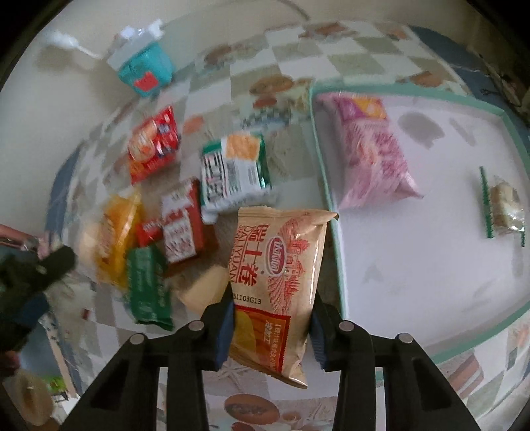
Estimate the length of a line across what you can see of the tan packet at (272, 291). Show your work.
Real size ≈ 4.3 cm
Endpoints: (229, 284), (314, 299)
Size in the image = sqrt((314 - 229)^2 + (299 - 284)^2) = 86 px
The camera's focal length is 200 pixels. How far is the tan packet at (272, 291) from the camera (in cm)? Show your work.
Distance from the camera = focal length * real size / size in the image = 200 * 4.3 / 86 = 10.0 cm
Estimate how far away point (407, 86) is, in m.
0.12
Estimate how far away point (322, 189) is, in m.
0.16
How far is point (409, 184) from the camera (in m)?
0.11
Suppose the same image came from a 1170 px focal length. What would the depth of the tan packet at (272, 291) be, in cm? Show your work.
Distance from the camera = focal length * real size / size in the image = 1170 * 4.3 / 86 = 58.5 cm
